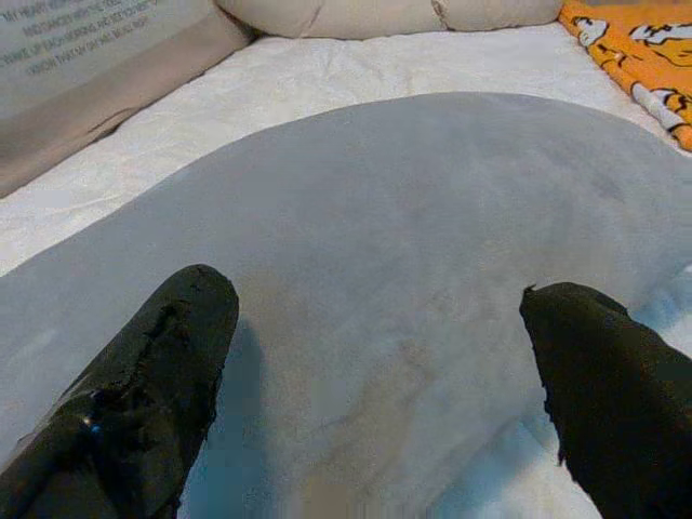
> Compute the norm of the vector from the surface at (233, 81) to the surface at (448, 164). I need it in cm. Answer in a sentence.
The surface at (233, 81) and the surface at (448, 164) sit about 69.2 cm from each other.
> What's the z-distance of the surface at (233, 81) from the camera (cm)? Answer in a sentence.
From where the picture was taken, the surface at (233, 81) is about 77.8 cm away.
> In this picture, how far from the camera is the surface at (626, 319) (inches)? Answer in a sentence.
Looking through the camera, the surface at (626, 319) is about 3.1 in away.
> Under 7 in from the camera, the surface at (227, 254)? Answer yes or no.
Yes
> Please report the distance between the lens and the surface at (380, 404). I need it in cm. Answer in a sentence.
The z-distance from the camera to the surface at (380, 404) is 12.8 cm.
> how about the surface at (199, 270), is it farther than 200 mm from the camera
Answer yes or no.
No
